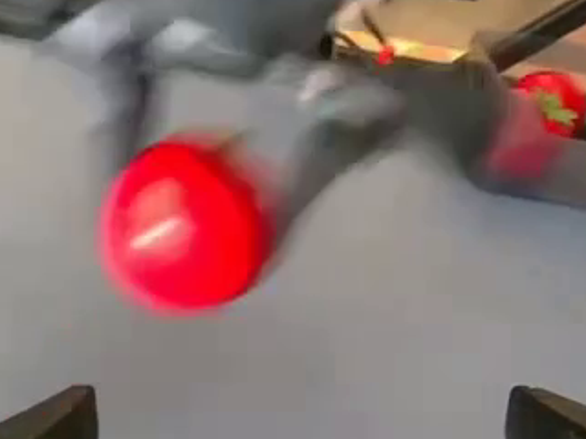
### To center the gripper on the round glossy red toy fruit at 184,220, go left or right?
Going by the photo, left.

### How far does the hand have to reach forward to get level with the round glossy red toy fruit at 184,220?
0.095 metres or so.

### Vertically, in the tool's frame, how far is it from the tool tip's line to the round glossy red toy fruit at 184,220?
Go 0.016 metres up.

